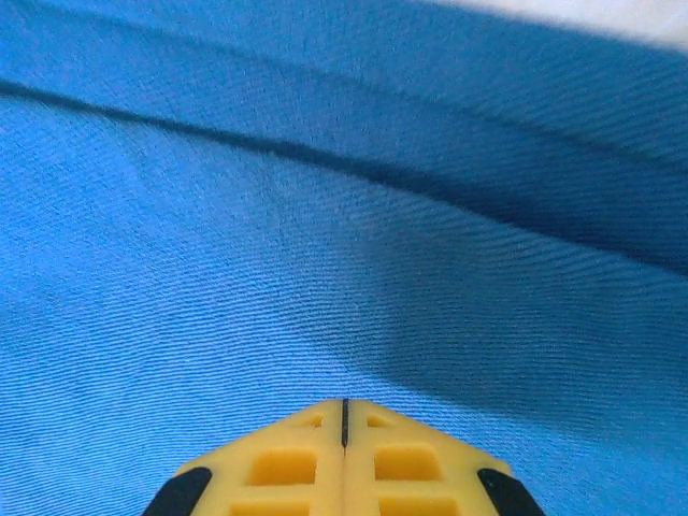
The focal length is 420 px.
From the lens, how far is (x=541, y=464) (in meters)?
0.110

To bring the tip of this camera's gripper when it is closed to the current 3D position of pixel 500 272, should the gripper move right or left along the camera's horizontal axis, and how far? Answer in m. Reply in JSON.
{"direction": "right", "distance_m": 0.035}

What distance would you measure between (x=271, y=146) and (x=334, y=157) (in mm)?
16

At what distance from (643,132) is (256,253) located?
89mm

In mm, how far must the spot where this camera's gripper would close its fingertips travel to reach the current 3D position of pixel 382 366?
22

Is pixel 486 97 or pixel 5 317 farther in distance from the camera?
pixel 5 317

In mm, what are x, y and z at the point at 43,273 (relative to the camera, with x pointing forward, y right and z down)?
(129, -93, 3)

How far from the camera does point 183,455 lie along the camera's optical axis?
13.8 cm

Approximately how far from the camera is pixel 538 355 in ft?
0.332

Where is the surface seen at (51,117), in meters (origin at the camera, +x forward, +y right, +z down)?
(0.114, -0.080, -0.039)

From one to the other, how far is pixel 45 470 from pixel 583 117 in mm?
196

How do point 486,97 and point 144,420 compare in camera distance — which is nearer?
point 486,97

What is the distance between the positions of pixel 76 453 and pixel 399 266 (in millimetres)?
132

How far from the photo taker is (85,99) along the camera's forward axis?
0.110 m

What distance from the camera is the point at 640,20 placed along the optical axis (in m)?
0.078

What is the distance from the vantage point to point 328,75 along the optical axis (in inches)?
3.64

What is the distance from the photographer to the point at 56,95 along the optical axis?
111 mm

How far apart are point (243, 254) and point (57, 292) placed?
0.066 m

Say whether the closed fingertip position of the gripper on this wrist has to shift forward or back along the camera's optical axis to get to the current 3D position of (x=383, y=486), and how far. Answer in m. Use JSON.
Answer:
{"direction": "back", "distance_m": 0.034}

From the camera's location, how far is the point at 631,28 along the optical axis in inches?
3.11

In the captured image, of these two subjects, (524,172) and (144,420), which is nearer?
(524,172)

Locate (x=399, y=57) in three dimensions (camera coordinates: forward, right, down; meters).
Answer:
(0.088, 0.012, -0.043)

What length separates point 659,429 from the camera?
3.89 inches

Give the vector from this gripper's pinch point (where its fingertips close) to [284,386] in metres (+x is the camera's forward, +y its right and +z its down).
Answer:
(0.027, -0.018, 0.000)

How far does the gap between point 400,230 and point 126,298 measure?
0.083 m
